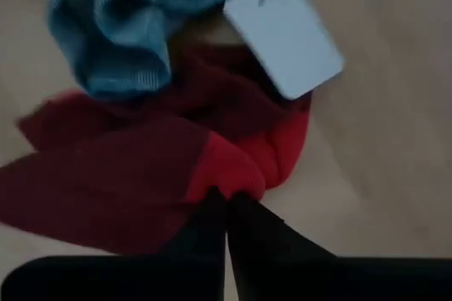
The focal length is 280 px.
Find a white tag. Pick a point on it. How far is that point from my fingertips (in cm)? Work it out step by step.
Where the fingertips would meet: pixel (227, 196), depth ≈ 10.9 cm
White tag: pixel (283, 42), depth ≈ 11.9 cm
Ahead = object depth - fingertip depth = 11.9 - 10.9 = 1.0 cm
Right of the fingertips ≈ 2.5 cm
Down from the fingertips ≈ -6.5 cm
Distance = √(ahead² + right² + down²) = √(1.0² + 2.5² + (-6.5)²) = 7.0 cm
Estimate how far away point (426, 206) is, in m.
0.128
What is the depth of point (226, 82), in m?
0.119
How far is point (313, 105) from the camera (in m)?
0.129
